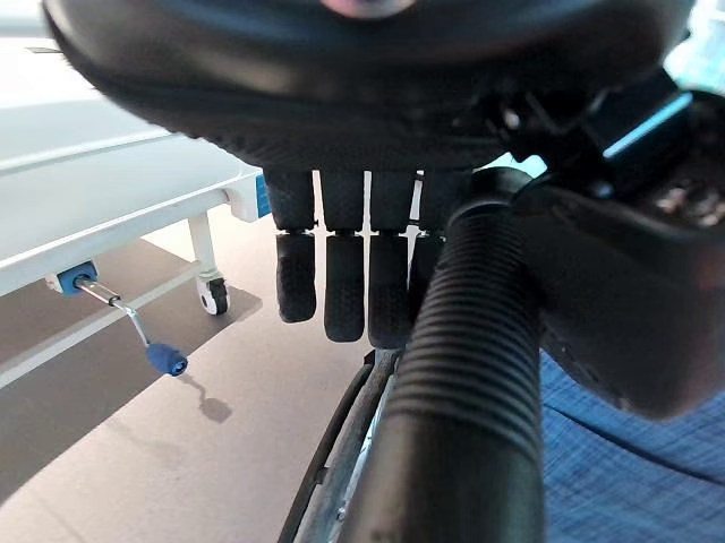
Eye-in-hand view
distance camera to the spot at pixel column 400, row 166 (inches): 3
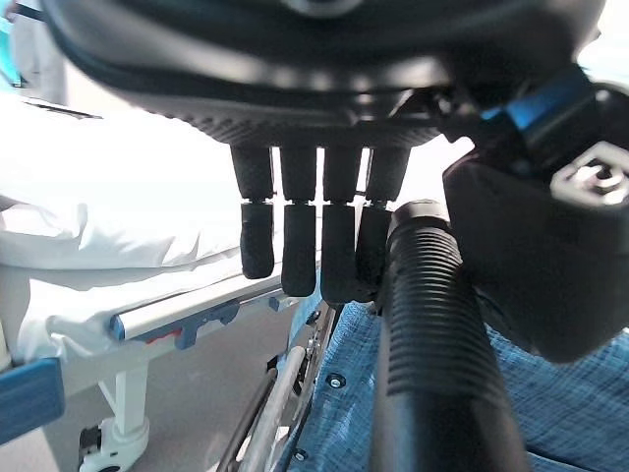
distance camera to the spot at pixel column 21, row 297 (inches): 11
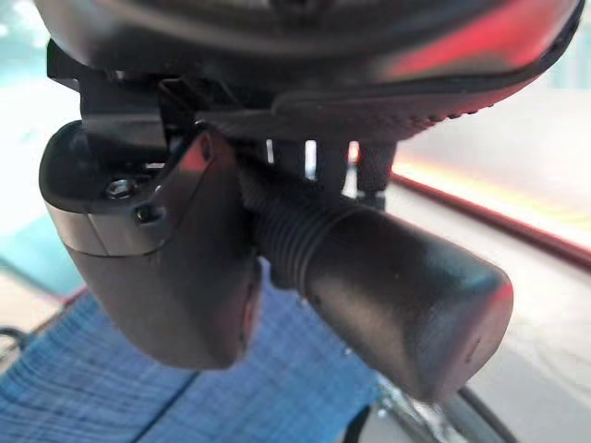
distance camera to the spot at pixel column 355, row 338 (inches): 3
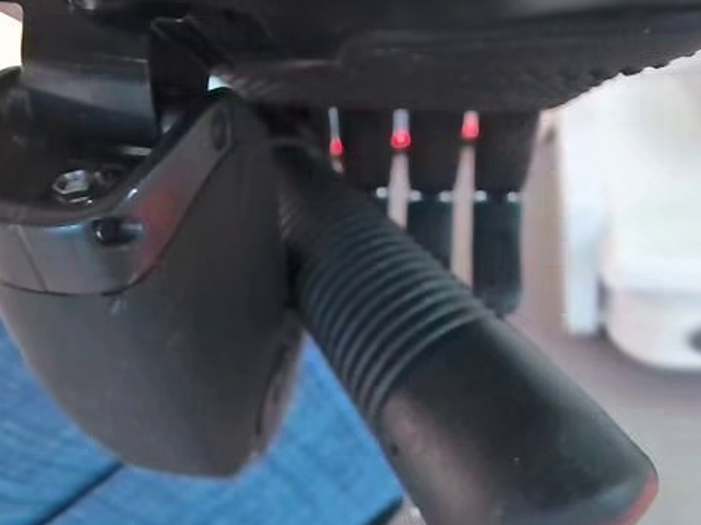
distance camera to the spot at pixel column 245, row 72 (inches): 3
